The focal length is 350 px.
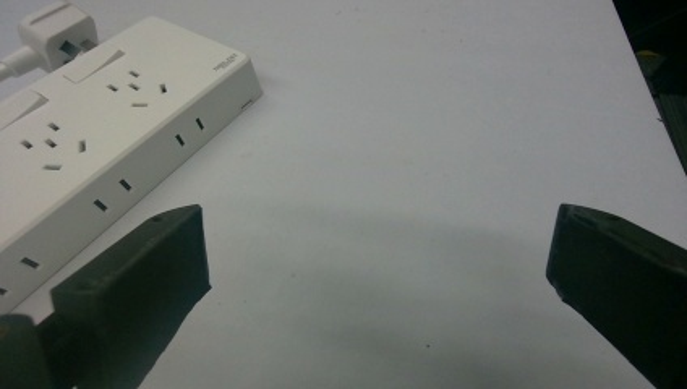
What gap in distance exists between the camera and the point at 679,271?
0.06 m

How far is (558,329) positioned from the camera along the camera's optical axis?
4.75 inches

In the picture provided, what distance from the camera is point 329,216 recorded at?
6.01 inches

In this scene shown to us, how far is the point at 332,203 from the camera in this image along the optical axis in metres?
0.16

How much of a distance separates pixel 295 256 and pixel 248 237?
0.02m

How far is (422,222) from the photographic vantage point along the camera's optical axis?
14.8 centimetres

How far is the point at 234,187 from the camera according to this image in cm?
16.5

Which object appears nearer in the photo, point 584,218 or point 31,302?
point 584,218

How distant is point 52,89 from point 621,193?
27.2 centimetres

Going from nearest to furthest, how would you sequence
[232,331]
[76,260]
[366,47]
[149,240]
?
[149,240]
[232,331]
[76,260]
[366,47]

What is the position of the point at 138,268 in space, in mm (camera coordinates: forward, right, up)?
(65, -38, -14)

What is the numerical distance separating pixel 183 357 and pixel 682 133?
4.628 feet

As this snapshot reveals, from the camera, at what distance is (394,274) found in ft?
0.45

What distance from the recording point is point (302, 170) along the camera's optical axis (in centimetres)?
16.8

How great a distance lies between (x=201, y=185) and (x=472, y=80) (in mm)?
155

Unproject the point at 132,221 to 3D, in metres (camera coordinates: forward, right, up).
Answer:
(0.158, -0.095, -0.012)

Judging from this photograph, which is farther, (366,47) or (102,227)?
(366,47)

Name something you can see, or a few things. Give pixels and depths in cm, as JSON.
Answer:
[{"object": "plug", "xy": [52, 31], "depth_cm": 19.7}, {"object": "power strip", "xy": [104, 138], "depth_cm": 15.4}]
